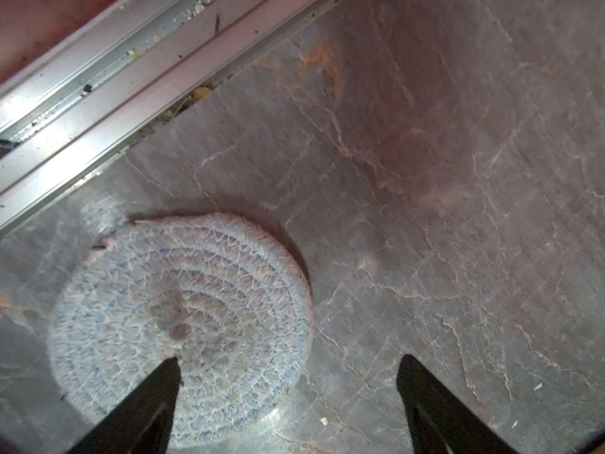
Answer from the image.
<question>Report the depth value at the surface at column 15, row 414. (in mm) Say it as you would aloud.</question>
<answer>One hundred four millimetres</answer>
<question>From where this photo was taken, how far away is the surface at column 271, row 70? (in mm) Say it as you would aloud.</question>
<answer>Ninety-three millimetres</answer>
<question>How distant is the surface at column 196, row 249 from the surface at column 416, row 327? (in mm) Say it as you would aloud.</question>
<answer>One hundred seventeen millimetres</answer>
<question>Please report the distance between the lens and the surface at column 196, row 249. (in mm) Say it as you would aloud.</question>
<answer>Ninety-seven millimetres</answer>
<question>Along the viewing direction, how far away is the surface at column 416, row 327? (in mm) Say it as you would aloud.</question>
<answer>One hundred thirty-nine millimetres</answer>
